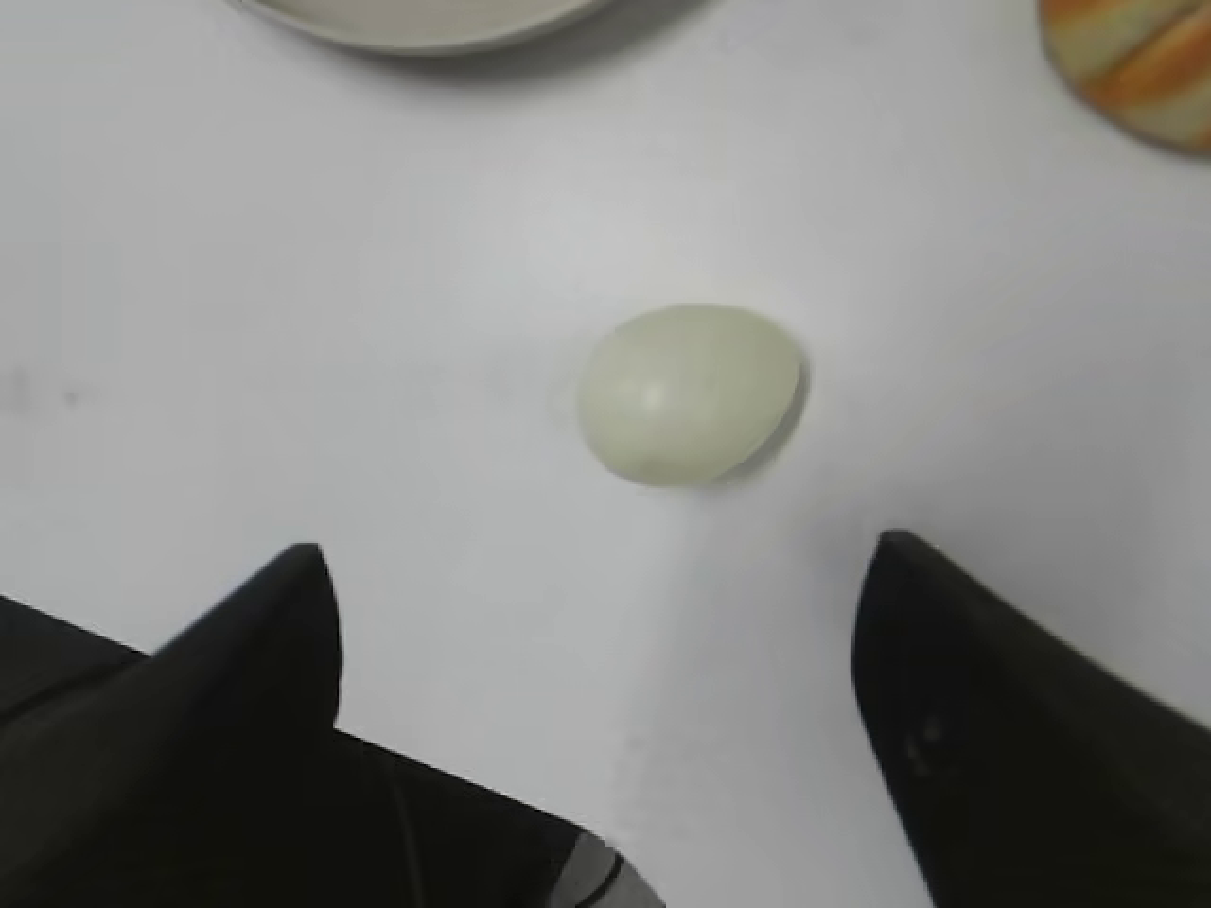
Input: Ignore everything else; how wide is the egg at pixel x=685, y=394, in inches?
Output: 2.4
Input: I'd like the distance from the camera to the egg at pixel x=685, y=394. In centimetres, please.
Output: 23.3
